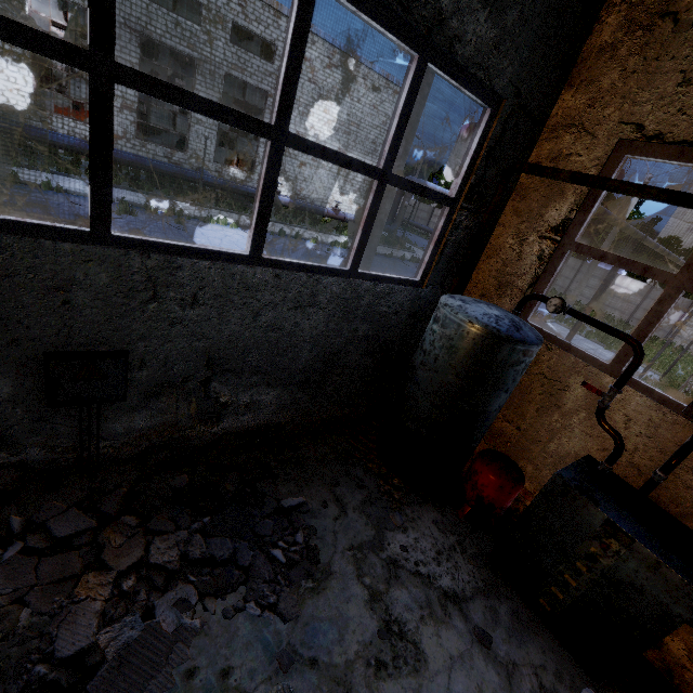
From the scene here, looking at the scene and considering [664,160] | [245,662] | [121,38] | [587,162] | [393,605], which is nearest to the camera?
[245,662]

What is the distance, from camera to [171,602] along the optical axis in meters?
3.08

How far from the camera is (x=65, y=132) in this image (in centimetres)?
1902

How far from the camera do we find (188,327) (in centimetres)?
361

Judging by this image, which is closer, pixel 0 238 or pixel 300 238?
pixel 0 238

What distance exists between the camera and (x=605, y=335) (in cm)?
2108

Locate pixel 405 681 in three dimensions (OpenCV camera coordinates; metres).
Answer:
(0.53, 3.01, 3.12)

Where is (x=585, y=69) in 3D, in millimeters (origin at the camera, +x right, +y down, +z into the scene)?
(3050, -3534, 4426)

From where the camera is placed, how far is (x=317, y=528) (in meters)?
4.15

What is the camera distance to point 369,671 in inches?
122

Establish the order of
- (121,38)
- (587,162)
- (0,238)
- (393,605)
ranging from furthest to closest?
1. (121,38)
2. (587,162)
3. (393,605)
4. (0,238)

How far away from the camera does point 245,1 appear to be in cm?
2008

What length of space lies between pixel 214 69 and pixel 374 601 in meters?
27.3

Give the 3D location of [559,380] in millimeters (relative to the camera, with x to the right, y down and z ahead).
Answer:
(2900, 465, 4723)

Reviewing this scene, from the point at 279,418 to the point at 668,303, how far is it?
4.98 meters

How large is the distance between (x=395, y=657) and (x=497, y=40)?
6.36 metres

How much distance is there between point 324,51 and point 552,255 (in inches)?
1055

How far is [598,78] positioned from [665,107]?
0.94 meters

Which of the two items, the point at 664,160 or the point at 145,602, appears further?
the point at 664,160

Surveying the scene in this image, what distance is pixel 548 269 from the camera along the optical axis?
4.85m

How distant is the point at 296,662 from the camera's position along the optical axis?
9.82 ft

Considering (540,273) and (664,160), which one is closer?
(664,160)

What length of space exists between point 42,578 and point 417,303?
514 centimetres
